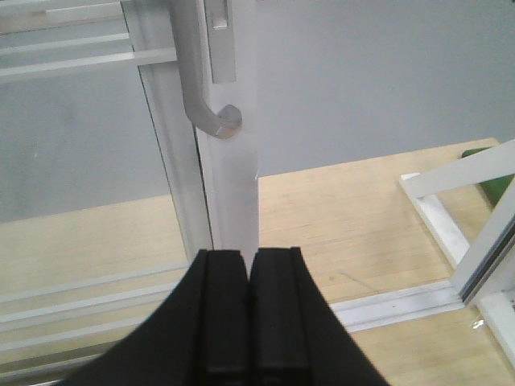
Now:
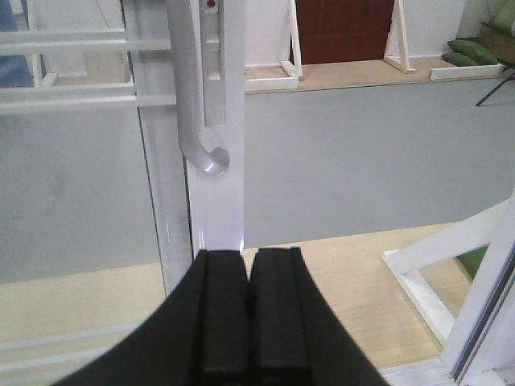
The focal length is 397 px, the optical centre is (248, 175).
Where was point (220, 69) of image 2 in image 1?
[227, 16]
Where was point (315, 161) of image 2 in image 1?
[331, 78]
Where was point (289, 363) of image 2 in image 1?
on the gripper
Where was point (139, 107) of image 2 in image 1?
[139, 65]
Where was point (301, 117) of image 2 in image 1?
[316, 27]
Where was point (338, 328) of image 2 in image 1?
on the gripper
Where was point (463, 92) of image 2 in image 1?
out of view
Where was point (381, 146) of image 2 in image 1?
[402, 58]
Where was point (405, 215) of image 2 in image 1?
[424, 136]
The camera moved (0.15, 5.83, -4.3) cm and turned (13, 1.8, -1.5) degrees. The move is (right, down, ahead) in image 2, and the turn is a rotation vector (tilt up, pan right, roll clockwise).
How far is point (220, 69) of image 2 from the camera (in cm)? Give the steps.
Match in image 1: (227, 16)
Lens distortion: small
Without the rotation = (227, 16) rotated by (-13, -1.8, 1.5) degrees = (219, 113)
Parallax in y = 113 - 69 = 44 px
Pixels from centre = 113 - 175 = -62 px
Depth = (focal length × move down - pixels from centre × move ahead) / parallax = (397 × 5.83 - (-62) × (-4.3)) / 44 = (2314.51 - 266.6) / 44 = 2047.91 / 44 = 46.5 cm
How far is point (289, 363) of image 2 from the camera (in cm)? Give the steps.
Match in image 1: it moves with the camera, so can't triangulate
Estimated depth ≈ 7.2 cm
